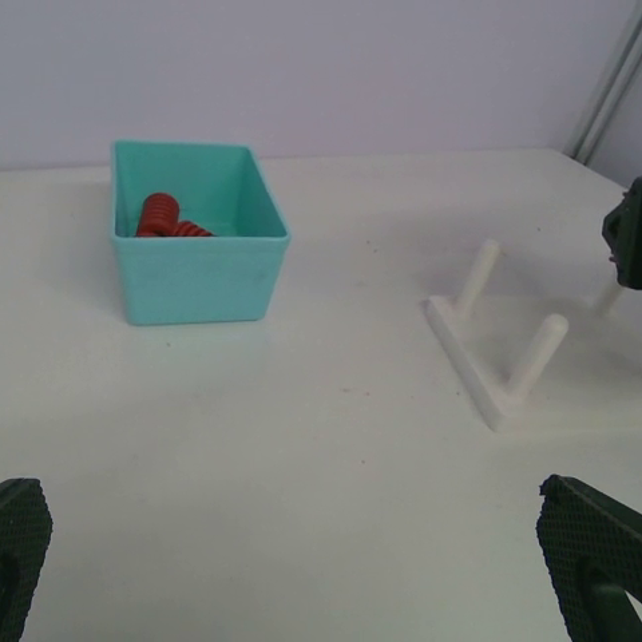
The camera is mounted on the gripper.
Along the approach direction, how far must the gripper still advance to reach the stand seen at [498, 364] (millimetres)? A rough figure will do. Answer in JSON.
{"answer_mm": 235}
How far does the stand seen at [498, 364] sit to either side of the jaws (millimetres)? A rough figure will do. Answer in JSON. Use signs: + is right.
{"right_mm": 143}
